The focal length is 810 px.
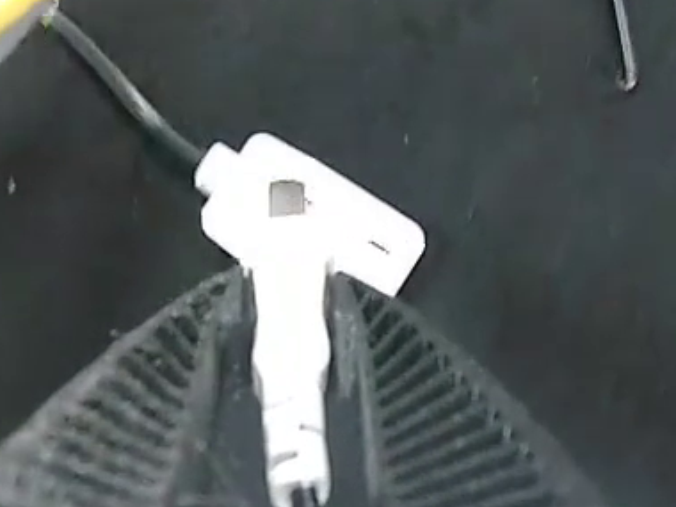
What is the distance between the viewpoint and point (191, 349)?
109 mm

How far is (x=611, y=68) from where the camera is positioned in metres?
0.213

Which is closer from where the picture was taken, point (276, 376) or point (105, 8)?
point (276, 376)

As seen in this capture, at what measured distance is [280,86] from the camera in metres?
0.211

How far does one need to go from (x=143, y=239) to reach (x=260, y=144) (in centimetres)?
4.1

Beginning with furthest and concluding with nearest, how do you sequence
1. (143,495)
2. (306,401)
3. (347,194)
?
(347,194) > (306,401) > (143,495)

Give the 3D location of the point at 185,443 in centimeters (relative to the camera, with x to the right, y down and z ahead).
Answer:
(-1.7, 2.1, 9.4)

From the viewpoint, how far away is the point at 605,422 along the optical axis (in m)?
0.214

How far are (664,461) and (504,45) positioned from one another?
0.116 metres

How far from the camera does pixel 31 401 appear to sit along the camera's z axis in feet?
0.695

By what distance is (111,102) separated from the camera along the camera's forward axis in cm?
21.0

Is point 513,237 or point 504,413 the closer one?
point 504,413

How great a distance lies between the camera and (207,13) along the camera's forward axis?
210 millimetres

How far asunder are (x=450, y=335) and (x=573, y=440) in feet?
0.134

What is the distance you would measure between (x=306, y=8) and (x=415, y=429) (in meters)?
0.145

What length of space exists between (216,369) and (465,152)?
123 millimetres

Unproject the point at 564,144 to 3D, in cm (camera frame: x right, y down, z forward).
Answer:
(6.0, -2.9, 21.3)

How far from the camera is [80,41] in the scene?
0.209 m

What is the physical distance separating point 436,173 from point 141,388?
129 mm

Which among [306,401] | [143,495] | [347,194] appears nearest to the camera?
[143,495]

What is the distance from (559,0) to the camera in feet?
0.698

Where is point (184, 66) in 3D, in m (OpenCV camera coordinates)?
(-0.041, -0.049, 0.210)

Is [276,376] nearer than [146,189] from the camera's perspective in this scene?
Yes
